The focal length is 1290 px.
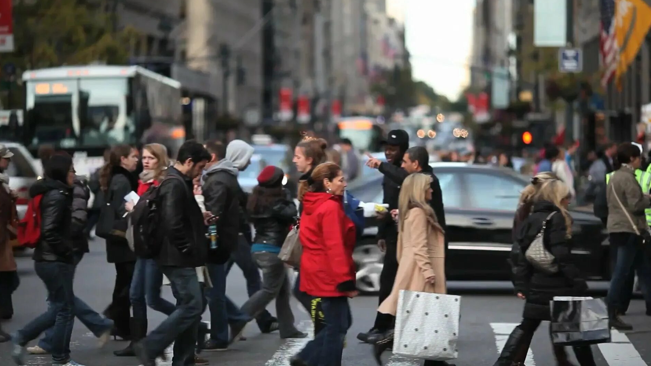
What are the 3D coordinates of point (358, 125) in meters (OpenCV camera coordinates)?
(1.60, -2.75, 61.69)

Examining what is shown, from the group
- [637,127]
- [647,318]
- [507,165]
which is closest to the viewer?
[647,318]

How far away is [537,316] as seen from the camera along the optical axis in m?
8.45

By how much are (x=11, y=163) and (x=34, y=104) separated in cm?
1139

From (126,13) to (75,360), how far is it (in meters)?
60.7

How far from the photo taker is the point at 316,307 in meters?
8.66

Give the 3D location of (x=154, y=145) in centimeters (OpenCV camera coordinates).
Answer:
(-133, -29, 997)

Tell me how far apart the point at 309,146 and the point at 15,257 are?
1111 cm

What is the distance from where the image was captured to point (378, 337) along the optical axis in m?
10.4

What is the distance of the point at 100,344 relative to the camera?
1063cm

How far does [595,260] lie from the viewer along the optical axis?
1395 centimetres

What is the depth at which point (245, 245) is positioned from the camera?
1157 cm

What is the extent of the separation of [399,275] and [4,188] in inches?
138

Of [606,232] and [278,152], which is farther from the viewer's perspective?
[278,152]

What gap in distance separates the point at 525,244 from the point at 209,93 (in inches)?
1819

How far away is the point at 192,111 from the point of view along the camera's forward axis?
5066 centimetres

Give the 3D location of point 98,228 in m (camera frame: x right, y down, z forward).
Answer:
(-1.87, 0.38, 10.58)

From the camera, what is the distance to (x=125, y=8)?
68513 mm

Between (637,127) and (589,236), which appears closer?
(589,236)

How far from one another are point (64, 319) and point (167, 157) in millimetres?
1496

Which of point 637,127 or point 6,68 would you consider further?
point 6,68

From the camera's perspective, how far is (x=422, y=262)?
9.08m

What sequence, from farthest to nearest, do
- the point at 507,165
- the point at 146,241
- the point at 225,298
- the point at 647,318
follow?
the point at 507,165, the point at 647,318, the point at 225,298, the point at 146,241
